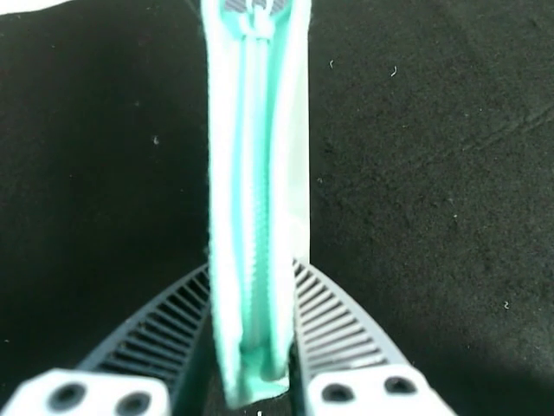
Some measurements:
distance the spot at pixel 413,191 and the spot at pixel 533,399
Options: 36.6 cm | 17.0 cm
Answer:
17.0 cm
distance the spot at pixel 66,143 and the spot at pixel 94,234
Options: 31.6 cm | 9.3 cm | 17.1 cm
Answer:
9.3 cm
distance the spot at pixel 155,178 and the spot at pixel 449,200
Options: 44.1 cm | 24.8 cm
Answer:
24.8 cm
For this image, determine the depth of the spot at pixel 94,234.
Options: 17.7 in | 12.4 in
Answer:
12.4 in
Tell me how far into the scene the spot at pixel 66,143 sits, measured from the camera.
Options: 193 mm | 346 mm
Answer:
346 mm
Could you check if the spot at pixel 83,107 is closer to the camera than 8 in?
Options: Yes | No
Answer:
No
